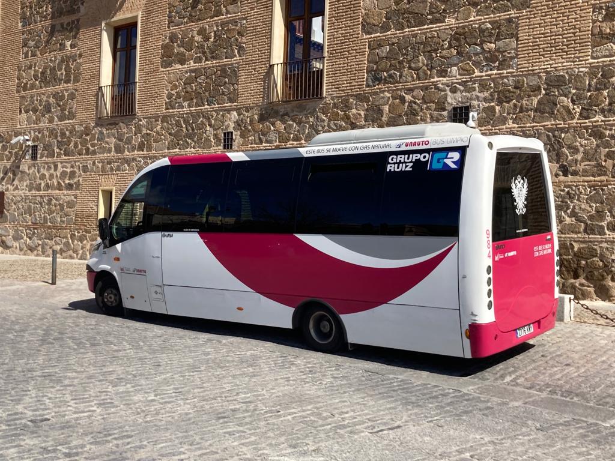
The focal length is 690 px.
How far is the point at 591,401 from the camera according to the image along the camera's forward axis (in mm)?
6527

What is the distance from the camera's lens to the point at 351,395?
6395mm

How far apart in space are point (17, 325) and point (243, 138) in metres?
8.96

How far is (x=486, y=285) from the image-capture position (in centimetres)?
711

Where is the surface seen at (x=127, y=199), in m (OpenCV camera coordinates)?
(-2.86, -0.49, 10.94)

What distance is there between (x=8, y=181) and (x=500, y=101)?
17.1 m

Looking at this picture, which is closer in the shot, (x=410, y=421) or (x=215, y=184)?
(x=410, y=421)

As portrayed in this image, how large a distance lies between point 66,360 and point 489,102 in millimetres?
9477

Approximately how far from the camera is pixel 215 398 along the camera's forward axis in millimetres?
6164

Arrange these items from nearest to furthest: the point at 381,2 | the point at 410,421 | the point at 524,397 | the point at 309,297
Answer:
1. the point at 410,421
2. the point at 524,397
3. the point at 309,297
4. the point at 381,2

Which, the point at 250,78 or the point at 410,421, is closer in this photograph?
the point at 410,421

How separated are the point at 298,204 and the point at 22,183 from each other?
56.0 ft

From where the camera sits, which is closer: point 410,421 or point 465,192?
point 410,421

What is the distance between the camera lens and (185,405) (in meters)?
5.89

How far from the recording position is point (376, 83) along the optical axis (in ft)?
49.6

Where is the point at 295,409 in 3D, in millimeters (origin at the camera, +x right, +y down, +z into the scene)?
(-104, 1518, 5852)

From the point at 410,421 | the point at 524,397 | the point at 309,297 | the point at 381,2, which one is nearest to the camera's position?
the point at 410,421

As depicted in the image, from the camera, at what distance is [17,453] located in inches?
179

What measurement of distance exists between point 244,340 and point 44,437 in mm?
4424

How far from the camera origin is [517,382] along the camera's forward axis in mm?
7223

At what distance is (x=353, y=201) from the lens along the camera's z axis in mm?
8234

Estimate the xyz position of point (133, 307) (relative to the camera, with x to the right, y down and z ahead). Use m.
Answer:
(-2.72, 1.21, 10.81)

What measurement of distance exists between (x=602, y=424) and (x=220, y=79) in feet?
46.8
